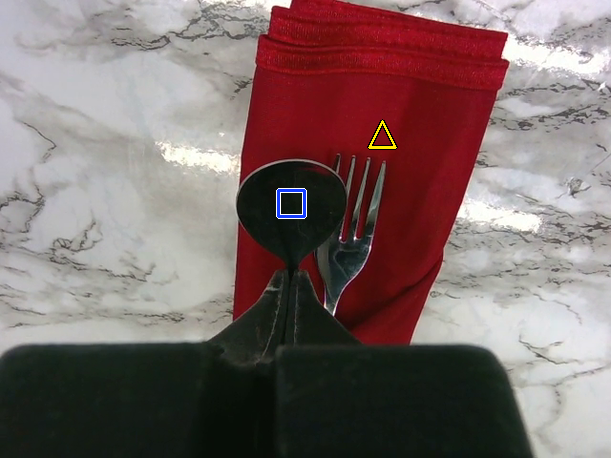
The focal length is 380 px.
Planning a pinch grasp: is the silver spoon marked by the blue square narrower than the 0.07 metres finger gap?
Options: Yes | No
Yes
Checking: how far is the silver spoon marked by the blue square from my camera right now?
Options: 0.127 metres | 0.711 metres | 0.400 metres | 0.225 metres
0.127 metres
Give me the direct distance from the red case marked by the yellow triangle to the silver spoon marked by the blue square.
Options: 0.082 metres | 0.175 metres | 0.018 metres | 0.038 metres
0.038 metres
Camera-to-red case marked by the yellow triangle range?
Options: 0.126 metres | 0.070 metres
0.126 metres
